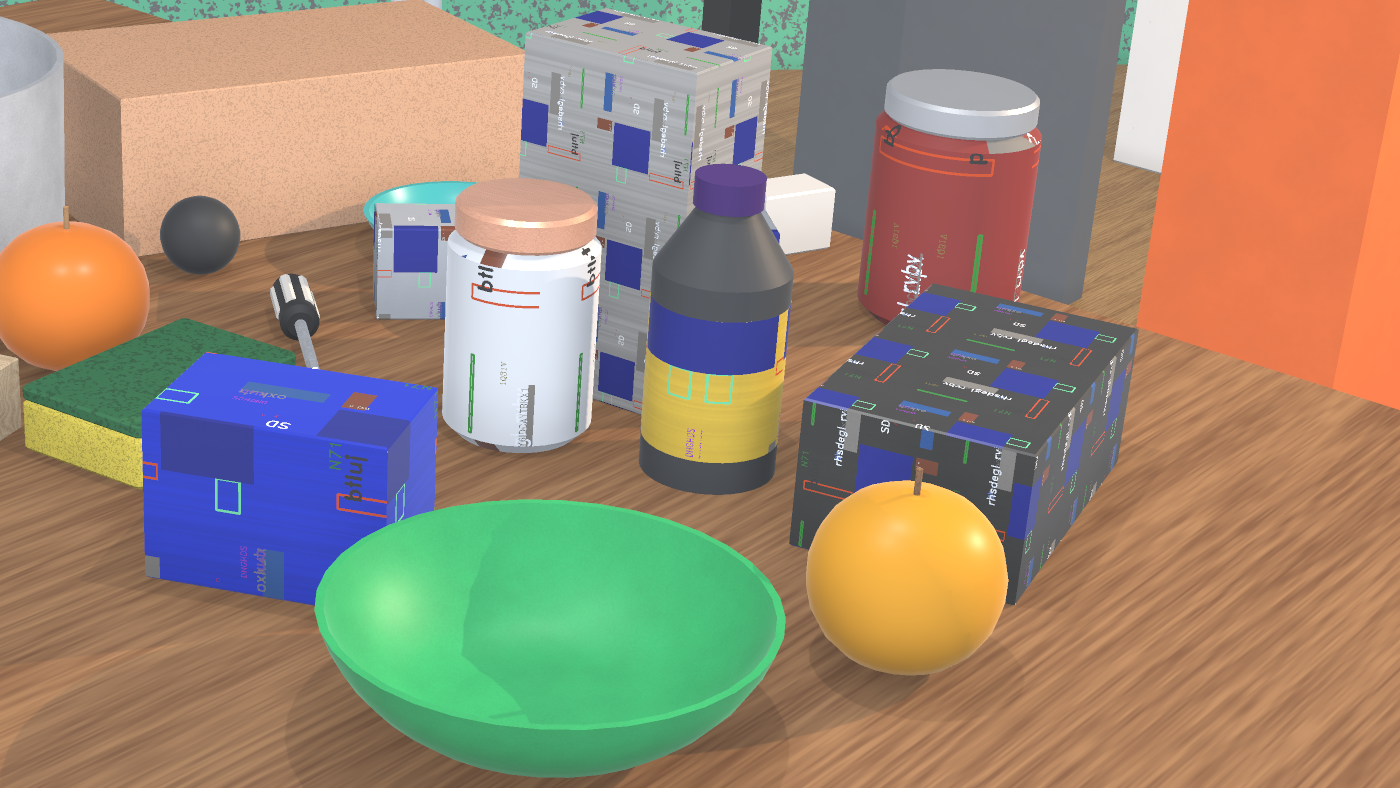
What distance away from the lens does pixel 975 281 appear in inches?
45.29

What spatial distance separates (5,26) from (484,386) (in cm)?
35.6

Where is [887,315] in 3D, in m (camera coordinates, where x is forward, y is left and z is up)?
(1.168, -0.095, 0.040)

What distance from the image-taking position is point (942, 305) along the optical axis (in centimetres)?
102.4

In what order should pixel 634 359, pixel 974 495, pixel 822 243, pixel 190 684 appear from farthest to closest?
pixel 822 243 > pixel 634 359 > pixel 974 495 > pixel 190 684

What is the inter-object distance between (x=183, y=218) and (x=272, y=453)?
33.6 cm

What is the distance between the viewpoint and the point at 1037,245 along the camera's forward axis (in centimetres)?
314.4

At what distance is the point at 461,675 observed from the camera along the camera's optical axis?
0.823m

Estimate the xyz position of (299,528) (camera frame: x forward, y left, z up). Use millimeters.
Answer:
(857, 149, -50)

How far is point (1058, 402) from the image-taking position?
933 millimetres

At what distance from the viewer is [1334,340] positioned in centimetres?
209.8

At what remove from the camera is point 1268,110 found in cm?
207.5

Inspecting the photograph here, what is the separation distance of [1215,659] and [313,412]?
1.166ft

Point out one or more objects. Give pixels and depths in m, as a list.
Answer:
- bowl [549, 633]: 0.850 m
- screwdriver [297, 313]: 1.092 m

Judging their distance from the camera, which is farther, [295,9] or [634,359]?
[295,9]

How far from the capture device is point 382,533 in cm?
83.1

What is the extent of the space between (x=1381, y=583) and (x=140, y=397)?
520 millimetres

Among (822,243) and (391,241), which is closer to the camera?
(391,241)
